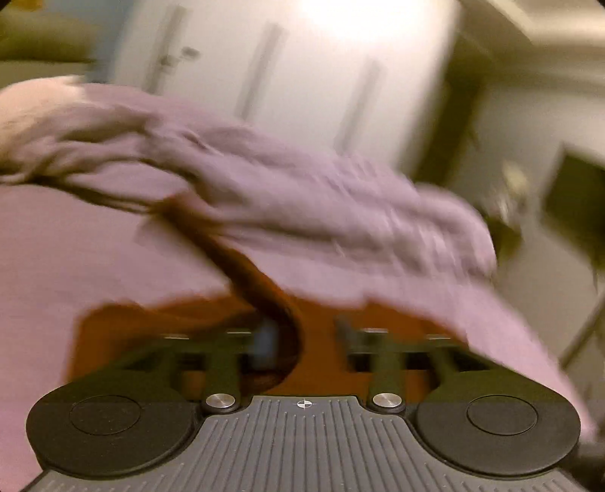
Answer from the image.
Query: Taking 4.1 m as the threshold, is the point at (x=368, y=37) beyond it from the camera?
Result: Nope.
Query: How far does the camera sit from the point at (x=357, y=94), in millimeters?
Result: 1922 mm.
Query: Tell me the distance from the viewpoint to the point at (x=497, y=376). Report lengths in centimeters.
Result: 6.0 cm.
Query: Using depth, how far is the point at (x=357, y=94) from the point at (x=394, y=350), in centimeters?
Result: 224.6 cm.
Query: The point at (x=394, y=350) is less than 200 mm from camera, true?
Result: Yep.
